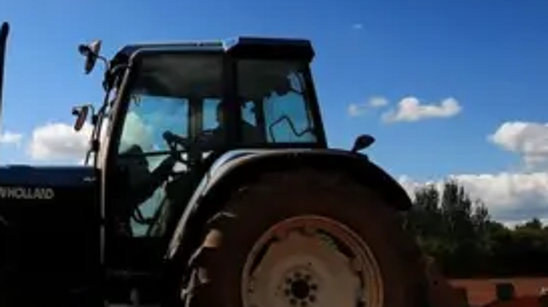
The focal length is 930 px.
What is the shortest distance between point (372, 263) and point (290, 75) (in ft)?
4.91

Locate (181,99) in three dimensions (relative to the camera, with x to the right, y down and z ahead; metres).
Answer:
(-0.62, -0.36, 6.13)

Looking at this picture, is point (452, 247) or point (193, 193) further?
point (452, 247)

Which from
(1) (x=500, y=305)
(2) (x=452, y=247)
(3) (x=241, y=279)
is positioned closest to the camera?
(3) (x=241, y=279)

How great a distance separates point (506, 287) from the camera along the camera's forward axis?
6209mm

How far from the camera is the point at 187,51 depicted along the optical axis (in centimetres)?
614

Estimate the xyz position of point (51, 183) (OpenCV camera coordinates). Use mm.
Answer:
(-1512, 205, 6177)

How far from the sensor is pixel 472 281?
3379cm

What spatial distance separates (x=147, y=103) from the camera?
611 centimetres

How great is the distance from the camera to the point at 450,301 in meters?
6.20

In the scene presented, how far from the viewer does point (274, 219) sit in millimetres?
5304

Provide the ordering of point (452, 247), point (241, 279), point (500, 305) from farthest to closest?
1. point (452, 247)
2. point (500, 305)
3. point (241, 279)

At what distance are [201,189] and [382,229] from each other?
109cm

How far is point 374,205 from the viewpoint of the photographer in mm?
5459

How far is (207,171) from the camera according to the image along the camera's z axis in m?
5.92

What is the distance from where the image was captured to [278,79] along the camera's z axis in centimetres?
625

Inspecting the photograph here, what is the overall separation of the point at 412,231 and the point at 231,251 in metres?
1.14

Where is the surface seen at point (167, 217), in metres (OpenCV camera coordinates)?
(-0.69, 0.42, 5.99)

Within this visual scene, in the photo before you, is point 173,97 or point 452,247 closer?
point 173,97

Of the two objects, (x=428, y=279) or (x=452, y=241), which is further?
(x=452, y=241)

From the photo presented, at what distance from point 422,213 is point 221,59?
4675cm

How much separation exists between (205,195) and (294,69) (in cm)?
129

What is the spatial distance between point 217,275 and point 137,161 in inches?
49.6
